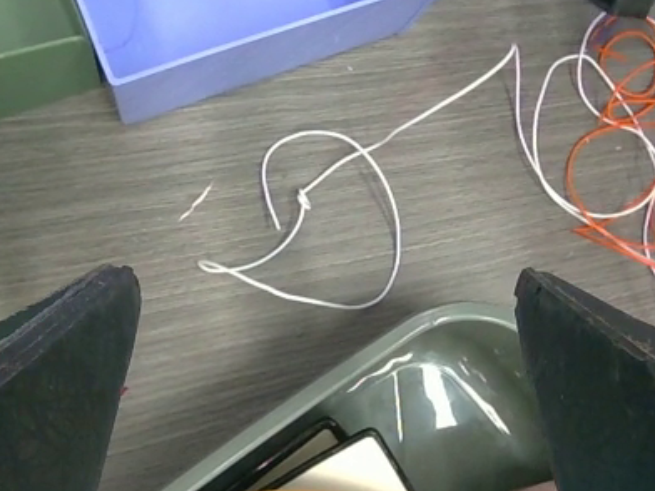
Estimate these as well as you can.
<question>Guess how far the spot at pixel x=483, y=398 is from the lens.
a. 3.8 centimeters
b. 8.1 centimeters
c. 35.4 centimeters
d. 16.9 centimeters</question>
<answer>c</answer>
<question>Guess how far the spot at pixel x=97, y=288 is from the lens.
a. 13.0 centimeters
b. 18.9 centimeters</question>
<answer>a</answer>
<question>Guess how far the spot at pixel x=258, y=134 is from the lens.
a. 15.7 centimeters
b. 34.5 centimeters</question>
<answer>b</answer>
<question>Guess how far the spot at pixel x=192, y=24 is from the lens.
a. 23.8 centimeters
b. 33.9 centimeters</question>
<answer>b</answer>
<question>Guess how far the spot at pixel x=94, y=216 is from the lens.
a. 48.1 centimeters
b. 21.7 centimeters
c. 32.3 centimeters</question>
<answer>c</answer>
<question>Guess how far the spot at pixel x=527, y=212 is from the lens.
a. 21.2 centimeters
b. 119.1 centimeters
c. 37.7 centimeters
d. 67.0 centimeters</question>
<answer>c</answer>
